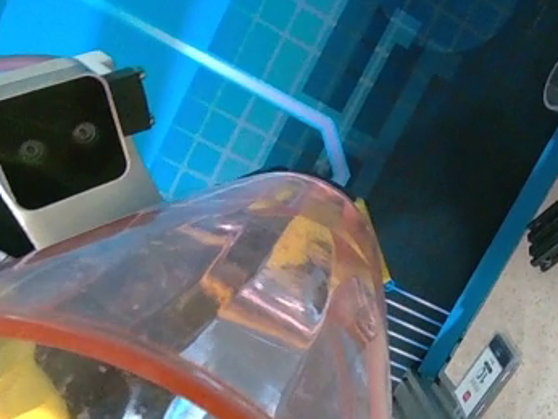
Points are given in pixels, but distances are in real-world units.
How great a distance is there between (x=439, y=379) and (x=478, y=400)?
143 mm

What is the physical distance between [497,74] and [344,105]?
190 millimetres

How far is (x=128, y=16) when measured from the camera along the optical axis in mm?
694

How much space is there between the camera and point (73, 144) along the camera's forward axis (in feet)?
0.751

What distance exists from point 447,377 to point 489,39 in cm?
40.8

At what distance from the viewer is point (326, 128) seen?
735mm

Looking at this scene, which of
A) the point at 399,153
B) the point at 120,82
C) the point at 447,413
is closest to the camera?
the point at 120,82

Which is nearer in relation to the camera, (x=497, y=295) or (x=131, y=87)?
(x=131, y=87)

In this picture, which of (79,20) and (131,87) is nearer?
(131,87)

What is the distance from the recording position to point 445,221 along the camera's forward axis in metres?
0.773

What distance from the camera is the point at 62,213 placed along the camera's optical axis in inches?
9.26

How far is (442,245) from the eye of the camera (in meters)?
0.779

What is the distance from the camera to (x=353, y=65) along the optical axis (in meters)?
0.724

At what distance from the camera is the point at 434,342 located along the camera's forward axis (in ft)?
2.635

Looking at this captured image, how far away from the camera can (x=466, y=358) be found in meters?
0.692

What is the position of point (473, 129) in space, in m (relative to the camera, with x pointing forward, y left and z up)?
(0.750, -0.236, 0.097)

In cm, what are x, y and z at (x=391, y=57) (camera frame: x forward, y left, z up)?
(72.4, -12.9, 17.4)

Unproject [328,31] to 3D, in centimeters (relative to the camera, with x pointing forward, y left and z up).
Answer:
(71.3, -5.6, 19.7)

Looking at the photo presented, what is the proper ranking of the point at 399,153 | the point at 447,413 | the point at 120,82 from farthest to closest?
1. the point at 399,153
2. the point at 447,413
3. the point at 120,82

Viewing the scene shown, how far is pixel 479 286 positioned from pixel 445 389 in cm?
13.7

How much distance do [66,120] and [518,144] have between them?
0.651m

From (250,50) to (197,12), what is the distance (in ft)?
0.219
